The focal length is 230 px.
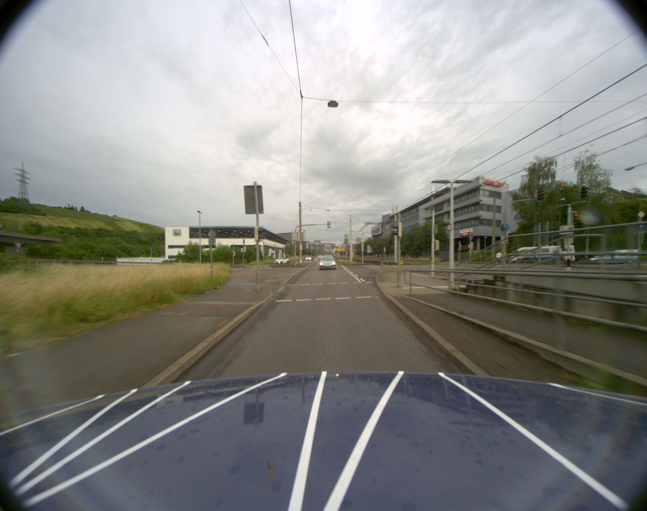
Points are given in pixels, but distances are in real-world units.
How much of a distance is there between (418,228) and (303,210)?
1489 inches

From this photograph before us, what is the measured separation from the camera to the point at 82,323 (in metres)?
4.61

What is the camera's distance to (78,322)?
4515 mm

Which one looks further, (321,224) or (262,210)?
(321,224)

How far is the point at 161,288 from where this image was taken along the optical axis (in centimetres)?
729

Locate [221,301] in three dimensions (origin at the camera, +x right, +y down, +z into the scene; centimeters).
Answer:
(-369, 155, 815)

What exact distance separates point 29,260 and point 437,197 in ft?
270

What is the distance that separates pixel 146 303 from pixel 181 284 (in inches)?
101

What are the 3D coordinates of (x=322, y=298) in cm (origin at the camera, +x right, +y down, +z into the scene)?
(-7, 156, 879)

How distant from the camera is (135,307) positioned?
5.97 metres

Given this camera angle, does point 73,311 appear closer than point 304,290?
Yes

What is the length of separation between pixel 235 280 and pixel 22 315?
1065 centimetres

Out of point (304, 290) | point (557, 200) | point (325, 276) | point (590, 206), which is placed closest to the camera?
point (304, 290)

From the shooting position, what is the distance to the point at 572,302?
4.19 meters

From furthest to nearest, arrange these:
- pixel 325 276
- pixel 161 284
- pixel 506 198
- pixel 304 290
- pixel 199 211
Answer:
pixel 506 198 → pixel 199 211 → pixel 325 276 → pixel 304 290 → pixel 161 284

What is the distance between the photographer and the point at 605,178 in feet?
116

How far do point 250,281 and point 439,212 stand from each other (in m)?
70.5

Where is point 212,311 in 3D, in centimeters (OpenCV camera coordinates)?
(-325, 155, 658)

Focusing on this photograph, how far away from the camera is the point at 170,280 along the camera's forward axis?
27.3 ft

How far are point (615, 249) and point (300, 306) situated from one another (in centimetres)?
5034

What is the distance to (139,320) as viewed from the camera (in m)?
5.47

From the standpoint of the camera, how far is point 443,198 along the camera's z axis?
228 ft

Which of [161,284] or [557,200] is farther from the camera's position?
[557,200]
